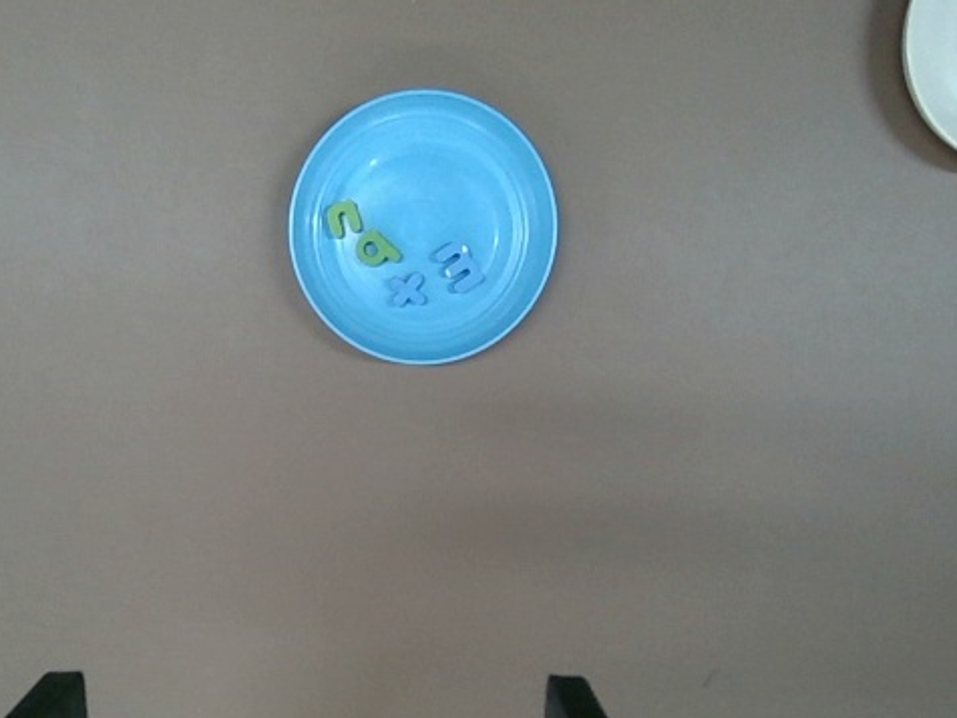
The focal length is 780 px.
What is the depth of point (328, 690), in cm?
65.6
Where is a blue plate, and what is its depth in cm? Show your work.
Pixel: (423, 204)
Edges: (423, 91), (423, 363)
Span in the image = 363 - 91 = 272 px
Physical span ≈ 19.9 cm
Distance from the camera = focal length · physical span / span in the image = 780 · 19.9 / 272 = 57.1 cm
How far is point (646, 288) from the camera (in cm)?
61.1
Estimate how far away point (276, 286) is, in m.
0.60
